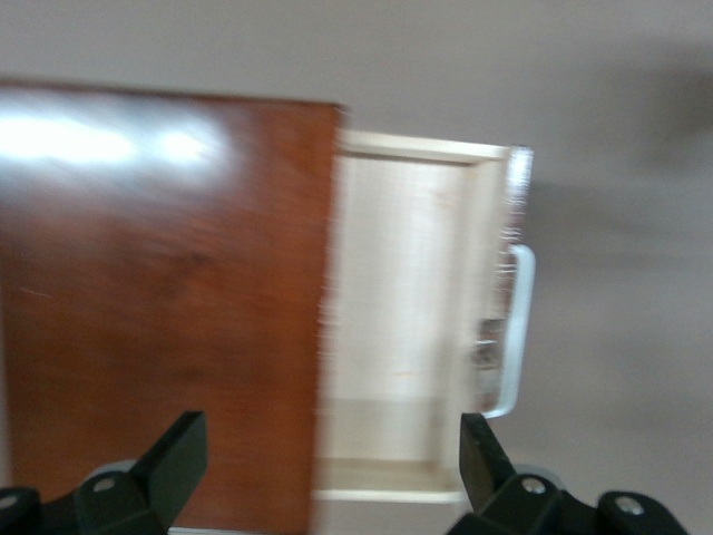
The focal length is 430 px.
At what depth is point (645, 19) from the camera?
0.49m

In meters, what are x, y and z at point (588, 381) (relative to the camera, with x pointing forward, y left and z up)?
(0.562, -0.300, -0.143)

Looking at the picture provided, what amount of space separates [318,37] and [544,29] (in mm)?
261

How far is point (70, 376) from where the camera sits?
32.6 cm

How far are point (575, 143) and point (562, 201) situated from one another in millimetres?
70

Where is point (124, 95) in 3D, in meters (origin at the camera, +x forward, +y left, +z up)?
(0.297, 0.163, 0.123)

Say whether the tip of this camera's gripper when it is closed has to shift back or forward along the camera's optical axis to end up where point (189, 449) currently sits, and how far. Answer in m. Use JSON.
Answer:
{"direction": "back", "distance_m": 0.028}

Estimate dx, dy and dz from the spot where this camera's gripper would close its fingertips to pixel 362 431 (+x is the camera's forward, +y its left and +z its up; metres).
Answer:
(0.273, -0.013, -0.100)

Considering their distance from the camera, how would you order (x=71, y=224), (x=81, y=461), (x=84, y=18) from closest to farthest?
(x=71, y=224)
(x=81, y=461)
(x=84, y=18)

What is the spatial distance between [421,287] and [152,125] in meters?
0.26

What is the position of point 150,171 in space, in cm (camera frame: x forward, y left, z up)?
(30.4, 14.8, 7.2)

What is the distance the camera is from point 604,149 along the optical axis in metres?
0.52

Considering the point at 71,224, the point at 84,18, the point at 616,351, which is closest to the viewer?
the point at 71,224

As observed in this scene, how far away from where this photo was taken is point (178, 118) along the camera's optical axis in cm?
29.9

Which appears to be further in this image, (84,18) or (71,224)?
(84,18)

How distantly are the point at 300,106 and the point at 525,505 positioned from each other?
27.3 centimetres

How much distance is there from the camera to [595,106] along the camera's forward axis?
1.668ft

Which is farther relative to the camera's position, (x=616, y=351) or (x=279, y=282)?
(x=616, y=351)

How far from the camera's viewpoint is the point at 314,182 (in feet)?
1.00

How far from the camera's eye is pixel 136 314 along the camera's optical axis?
0.32 meters

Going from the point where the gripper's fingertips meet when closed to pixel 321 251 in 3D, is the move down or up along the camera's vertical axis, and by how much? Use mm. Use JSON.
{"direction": "up", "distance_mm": 77}

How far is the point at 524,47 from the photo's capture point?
1.628 ft

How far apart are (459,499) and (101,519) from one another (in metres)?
0.37

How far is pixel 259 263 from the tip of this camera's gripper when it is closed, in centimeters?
17.7

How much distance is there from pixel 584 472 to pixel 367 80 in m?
0.58

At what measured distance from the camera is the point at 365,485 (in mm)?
397
